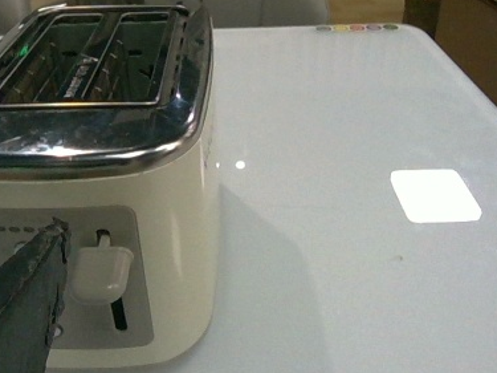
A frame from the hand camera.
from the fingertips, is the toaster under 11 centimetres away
No
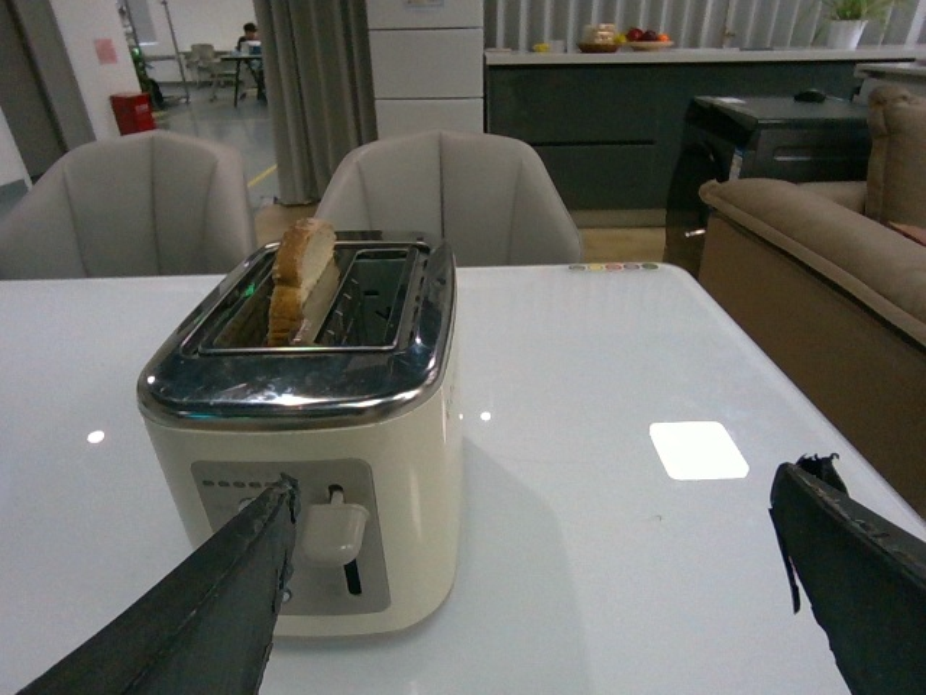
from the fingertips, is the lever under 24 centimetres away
Yes
